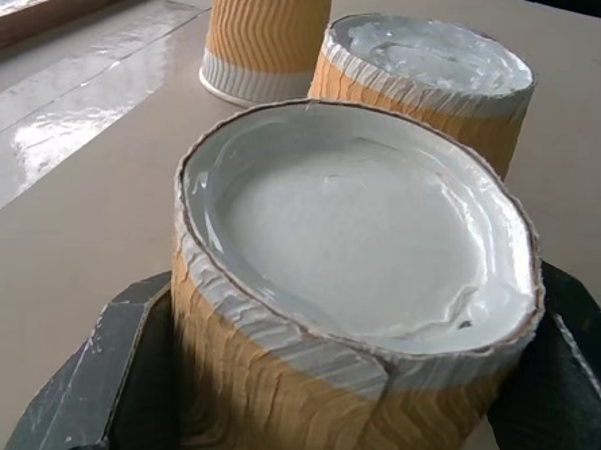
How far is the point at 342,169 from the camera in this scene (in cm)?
9.3

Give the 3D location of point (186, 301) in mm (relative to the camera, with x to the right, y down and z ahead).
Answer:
(-16, 11, 73)

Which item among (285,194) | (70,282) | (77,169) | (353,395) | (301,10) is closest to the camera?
(353,395)

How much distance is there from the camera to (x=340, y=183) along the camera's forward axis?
90mm

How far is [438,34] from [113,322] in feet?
0.38

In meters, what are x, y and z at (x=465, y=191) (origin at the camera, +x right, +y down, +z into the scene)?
(0.028, -0.006, 0.091)

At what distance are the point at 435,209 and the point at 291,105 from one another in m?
0.03

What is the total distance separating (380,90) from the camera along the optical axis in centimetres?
12.2

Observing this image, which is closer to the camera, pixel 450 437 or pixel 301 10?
pixel 450 437

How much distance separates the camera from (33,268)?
163mm

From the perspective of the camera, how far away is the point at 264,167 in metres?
0.09

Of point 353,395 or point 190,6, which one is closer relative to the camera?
point 353,395

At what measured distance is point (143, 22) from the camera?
0.35 metres

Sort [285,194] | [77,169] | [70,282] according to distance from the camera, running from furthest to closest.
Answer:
[77,169] > [70,282] > [285,194]

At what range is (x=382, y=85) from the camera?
0.12 m

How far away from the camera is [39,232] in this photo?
17.8 cm

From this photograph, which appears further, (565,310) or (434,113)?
(434,113)

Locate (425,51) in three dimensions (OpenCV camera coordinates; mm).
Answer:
(31, -44, 137)

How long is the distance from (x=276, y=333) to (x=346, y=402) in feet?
0.04

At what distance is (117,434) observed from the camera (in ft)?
0.20

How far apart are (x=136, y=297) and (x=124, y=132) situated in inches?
6.82

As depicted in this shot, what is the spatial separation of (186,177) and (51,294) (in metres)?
0.10
